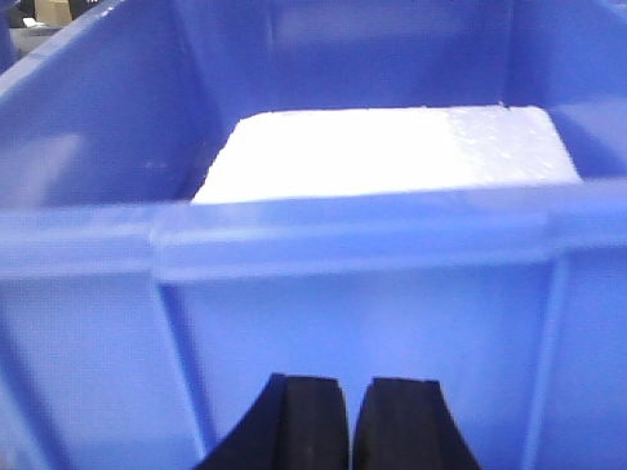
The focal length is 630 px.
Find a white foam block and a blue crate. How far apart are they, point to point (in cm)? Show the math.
White foam block: pixel (382, 154), depth: about 46.7 cm
Blue crate: pixel (350, 297), depth: about 23.0 cm
Difference across the image: about 10.4 cm
Depth difference = 46.7 - 23.0 = 23.7 cm
Distance = sqrt(difference across the image^2 + depth difference^2) = sqrt(10.4^2 + 23.7^2) = 25.9 cm
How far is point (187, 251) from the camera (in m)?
0.21
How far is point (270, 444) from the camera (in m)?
0.09
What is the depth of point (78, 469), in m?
0.29
